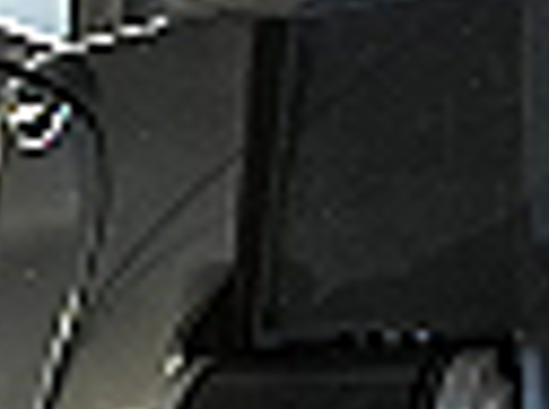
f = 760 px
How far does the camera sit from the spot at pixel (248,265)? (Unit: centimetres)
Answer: 50.4 centimetres
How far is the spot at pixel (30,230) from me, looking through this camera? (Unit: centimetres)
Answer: 59.4 centimetres
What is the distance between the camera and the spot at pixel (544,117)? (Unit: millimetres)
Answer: 415 millimetres
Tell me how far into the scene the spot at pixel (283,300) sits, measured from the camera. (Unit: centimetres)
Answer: 50.1 centimetres
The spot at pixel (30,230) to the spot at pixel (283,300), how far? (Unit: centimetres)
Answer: 20.8 centimetres
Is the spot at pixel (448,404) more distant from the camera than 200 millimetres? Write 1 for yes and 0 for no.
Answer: 1
